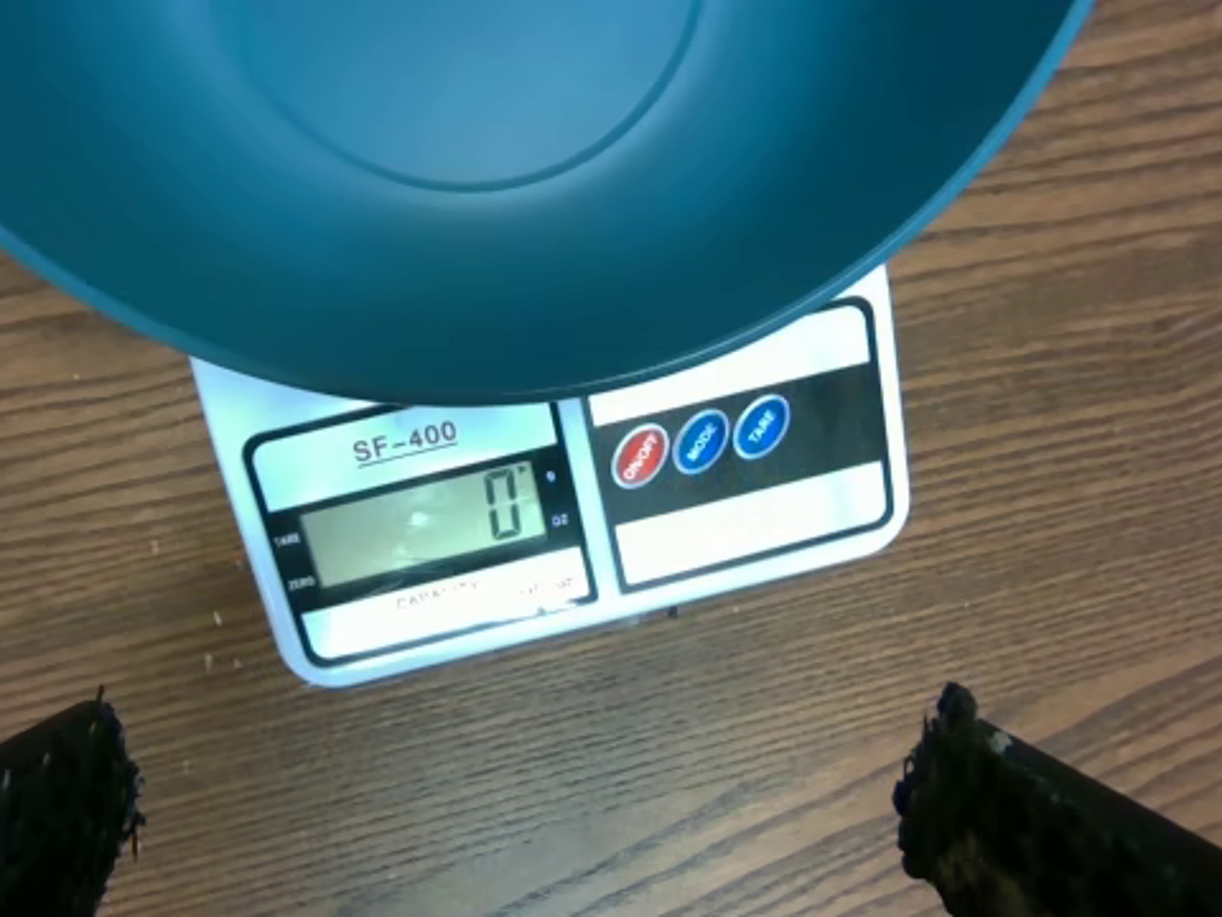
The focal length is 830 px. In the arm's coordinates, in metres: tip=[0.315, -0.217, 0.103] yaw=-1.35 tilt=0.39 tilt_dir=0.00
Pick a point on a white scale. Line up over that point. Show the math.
White scale: pixel (464, 531)
Spot straight below the gripper: (495, 577)
Offset right in the image ≈ -0.008 m
Offset up in the image ≈ 0.011 m
Image right, in the arm's axes = (cos(yaw), sin(yaw)) = (cos(-1.35), sin(-1.35)) = (0.219, -0.976)
Image up, in the arm's axes = (-sin(yaw), cos(yaw)) = (0.976, 0.219)
Move = offset right × image right + offset up × image up = -0.008 × (0.219, -0.976) + 0.011 × (0.976, 0.219) = (0.009, 0.010) m
Goal = tip + move = (0.315, -0.217) + (0.009, 0.010) = (0.324, -0.207) m
Distance to move = √(0.009² + 0.010²) = 0.013 m
Lined up already (within 0.02 m)? 0.013 < 0.02, so yes
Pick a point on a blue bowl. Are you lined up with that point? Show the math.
Blue bowl: pixel (451, 202)
Spot straight below the gripper: (495, 577)
Offset right in the image ≈ -0.010 m
Offset up in the image ≈ 0.081 m
Image right, in the arm's axes = (cos(yaw), sin(yaw)) = (cos(-1.35), sin(-1.35)) = (0.219, -0.976)
Image up, in the arm's axes = (-sin(yaw), cos(yaw)) = (0.976, 0.219)
Move = offset right × image right + offset up × image up = -0.010 × (0.219, -0.976) + 0.081 × (0.976, 0.219) = (0.077, 0.027) m
Goal = tip + move = (0.315, -0.217) + (0.077, 0.027) = (0.392, -0.190) m
Distance to move = √(0.077² + 0.027²) = 0.082 m
Lined up (within 0.02 m)? 0.082 ≥ 0.02, so no
